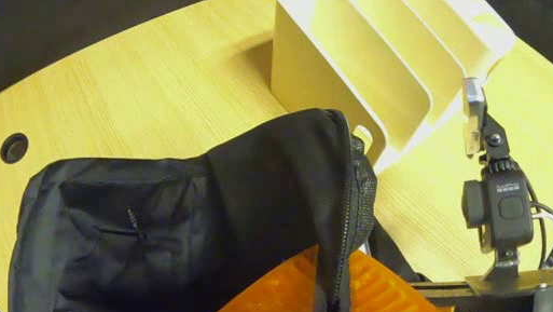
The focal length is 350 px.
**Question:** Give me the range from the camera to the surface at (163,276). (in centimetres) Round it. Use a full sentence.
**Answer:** The camera sees the surface at (163,276) at a depth of 33 centimetres.

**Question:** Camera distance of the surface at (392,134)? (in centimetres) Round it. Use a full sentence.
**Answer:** The depth of the surface at (392,134) is 47 centimetres.

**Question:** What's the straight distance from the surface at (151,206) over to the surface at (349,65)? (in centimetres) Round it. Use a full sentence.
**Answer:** The distance separating the surface at (151,206) and the surface at (349,65) is roughly 33 centimetres.

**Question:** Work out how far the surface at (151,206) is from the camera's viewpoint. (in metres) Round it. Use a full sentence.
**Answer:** From the lens, the surface at (151,206) is about 0.35 metres away.

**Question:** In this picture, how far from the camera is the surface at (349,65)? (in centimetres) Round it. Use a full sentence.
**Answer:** The distance from the camera to the surface at (349,65) is 46 centimetres.

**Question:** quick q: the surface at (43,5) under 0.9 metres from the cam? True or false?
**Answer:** True

